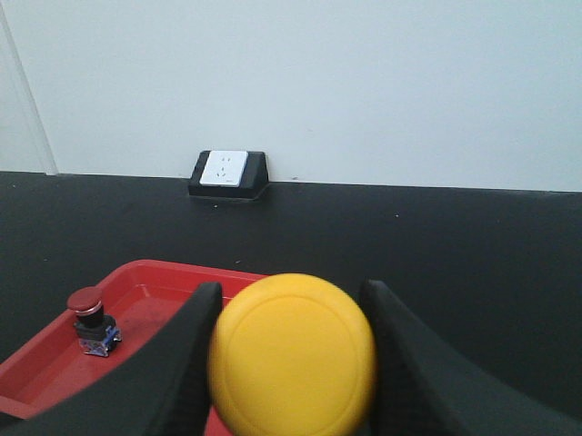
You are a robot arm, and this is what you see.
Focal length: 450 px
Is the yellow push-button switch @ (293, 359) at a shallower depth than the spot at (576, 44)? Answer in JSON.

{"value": true}

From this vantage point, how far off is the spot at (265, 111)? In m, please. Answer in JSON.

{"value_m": 0.900}

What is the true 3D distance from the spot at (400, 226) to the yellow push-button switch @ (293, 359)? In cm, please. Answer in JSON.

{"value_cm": 66.7}

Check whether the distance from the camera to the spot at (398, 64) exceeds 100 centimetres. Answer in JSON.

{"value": false}

